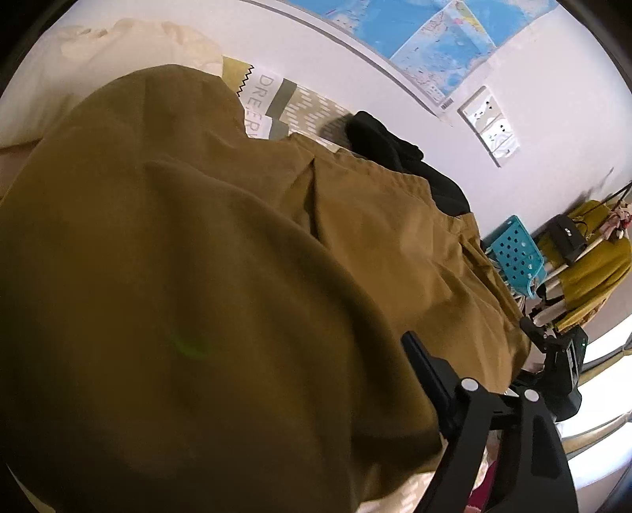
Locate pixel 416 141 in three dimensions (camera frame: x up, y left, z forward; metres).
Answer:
(0.241, -0.183, 0.385)

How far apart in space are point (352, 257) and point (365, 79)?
0.314m

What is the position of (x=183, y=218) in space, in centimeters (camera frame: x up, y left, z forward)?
(1.8, 4.9, 7.6)

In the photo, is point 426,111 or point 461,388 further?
point 426,111

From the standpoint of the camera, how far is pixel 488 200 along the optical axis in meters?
0.558

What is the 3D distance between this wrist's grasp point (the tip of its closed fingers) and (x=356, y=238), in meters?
0.061

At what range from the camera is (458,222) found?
0.302 m

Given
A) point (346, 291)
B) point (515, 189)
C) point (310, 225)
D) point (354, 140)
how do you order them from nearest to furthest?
point (346, 291) < point (310, 225) < point (354, 140) < point (515, 189)

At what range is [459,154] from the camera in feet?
1.368

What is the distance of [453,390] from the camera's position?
0.229ft

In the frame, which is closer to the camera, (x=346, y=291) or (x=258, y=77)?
(x=346, y=291)

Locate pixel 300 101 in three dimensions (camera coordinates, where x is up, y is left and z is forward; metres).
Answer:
(0.241, 0.028, 0.286)

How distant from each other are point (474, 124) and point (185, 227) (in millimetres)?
528

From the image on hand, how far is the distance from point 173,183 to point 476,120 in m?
0.523

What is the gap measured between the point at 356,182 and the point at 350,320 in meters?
0.123

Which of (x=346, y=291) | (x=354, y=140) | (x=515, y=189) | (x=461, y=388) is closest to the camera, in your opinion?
(x=461, y=388)

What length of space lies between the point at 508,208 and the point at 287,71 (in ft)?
2.503

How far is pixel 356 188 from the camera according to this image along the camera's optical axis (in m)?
0.175

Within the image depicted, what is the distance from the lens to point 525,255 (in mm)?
604

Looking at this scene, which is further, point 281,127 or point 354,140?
point 354,140

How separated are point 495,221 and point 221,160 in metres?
0.867

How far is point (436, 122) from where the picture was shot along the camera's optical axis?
13.72 inches

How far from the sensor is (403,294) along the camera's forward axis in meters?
0.152

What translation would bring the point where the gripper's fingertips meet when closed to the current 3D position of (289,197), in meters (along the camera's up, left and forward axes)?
(0.076, 0.017, 0.006)

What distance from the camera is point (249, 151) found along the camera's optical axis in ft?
0.409

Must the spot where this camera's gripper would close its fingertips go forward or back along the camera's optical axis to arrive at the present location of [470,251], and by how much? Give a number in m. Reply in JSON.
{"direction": "forward", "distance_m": 0.178}

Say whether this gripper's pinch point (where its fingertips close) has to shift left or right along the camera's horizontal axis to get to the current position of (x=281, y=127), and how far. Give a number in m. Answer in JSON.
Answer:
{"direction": "left", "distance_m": 0.044}
